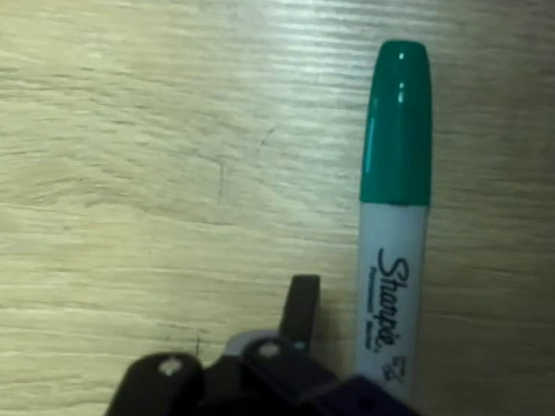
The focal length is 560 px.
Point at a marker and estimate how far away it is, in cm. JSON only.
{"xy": [395, 183], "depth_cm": 16.8}
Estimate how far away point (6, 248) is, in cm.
19.8
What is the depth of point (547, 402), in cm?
19.4
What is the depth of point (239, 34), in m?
0.189
